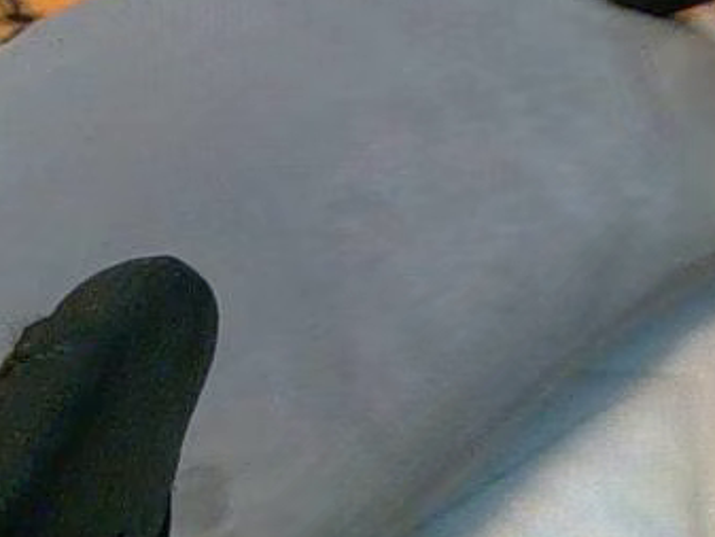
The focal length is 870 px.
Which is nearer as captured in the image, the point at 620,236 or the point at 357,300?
the point at 357,300

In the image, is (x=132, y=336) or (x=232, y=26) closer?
(x=132, y=336)

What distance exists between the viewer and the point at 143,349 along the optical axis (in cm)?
8.3

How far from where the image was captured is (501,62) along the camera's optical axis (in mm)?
255

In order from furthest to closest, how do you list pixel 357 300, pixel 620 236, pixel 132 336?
pixel 620 236
pixel 357 300
pixel 132 336

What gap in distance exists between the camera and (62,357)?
7.6 cm

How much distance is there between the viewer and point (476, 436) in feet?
0.78

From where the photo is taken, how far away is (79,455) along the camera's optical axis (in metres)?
0.07

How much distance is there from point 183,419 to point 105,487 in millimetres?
22

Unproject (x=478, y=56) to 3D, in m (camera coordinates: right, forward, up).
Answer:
(0.036, 0.255, 0.063)

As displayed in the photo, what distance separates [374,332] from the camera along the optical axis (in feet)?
0.73

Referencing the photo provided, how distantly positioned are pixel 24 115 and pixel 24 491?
21.3 centimetres

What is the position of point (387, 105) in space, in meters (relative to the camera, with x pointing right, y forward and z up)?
(0.009, 0.244, 0.046)

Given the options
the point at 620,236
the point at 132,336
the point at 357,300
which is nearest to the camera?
the point at 132,336

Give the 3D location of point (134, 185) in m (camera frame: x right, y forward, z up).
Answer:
(-0.059, 0.234, 0.022)

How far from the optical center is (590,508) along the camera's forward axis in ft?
0.98

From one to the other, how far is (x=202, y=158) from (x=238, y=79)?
0.03 m

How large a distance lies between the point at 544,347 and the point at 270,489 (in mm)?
84

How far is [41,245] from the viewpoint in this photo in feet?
0.75

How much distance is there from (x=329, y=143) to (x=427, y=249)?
41 mm

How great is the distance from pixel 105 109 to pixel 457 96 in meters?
0.10

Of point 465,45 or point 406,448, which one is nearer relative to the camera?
point 406,448

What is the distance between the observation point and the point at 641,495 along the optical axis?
300mm
